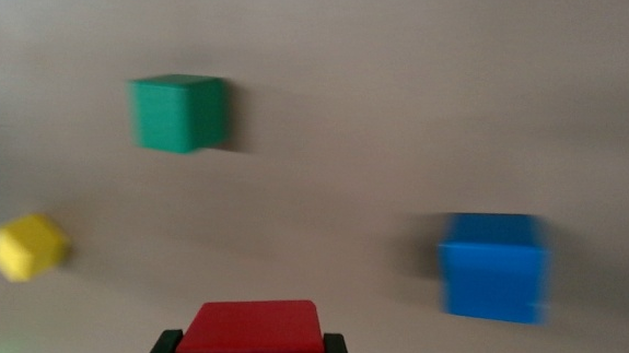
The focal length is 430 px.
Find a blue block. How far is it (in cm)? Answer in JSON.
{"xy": [493, 255], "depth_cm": 23.2}
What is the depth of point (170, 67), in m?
0.34
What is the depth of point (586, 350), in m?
0.28
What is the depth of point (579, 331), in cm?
27.4
